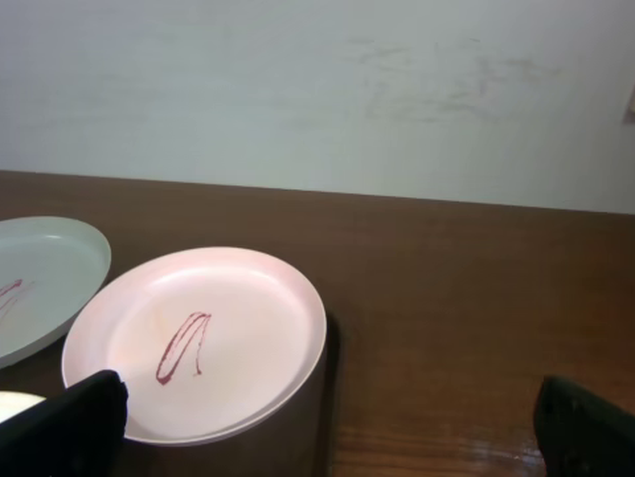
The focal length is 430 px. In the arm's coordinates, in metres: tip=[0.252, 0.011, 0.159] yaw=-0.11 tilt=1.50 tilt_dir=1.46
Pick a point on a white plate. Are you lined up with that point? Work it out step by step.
White plate: pixel (204, 325)
Going straight down, the gripper lands: below the image
Gap right in the image ≈ -0.095 m
Gap up in the image ≈ 0.201 m
Image right, in the arm's axes = (cos(yaw), sin(yaw)) = (cos(-0.11), sin(-0.11)) = (0.994, -0.110)
Image up, in the arm's axes = (-sin(yaw), cos(yaw)) = (0.110, 0.994)
Move = gap right × image right + gap up × image up = -0.095 × (0.994, -0.110) + 0.201 × (0.110, 0.994) = (-0.072, 0.210) m
Target = tip + move = (0.252, 0.011) + (-0.072, 0.210) = (0.180, 0.221) m
Distance to move = √((-0.072)² + 0.210²) = 0.222 m
Lined up (within 0.02 m)? 0.222 ≥ 0.02, so no
